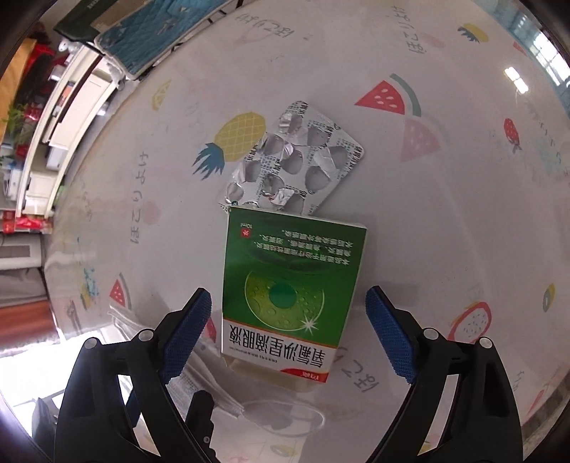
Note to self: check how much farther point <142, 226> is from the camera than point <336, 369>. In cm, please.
Close to 3.3 centimeters.

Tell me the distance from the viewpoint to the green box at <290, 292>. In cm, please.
Looks like 9.6 centimeters.

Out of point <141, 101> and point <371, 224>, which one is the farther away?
Farther: point <141, 101>

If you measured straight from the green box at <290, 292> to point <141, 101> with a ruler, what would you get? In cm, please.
Just about 23.5 centimeters.

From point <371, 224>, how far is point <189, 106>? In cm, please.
roughly 16.2 centimeters

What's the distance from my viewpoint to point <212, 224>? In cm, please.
Estimated at 13.7 centimeters.

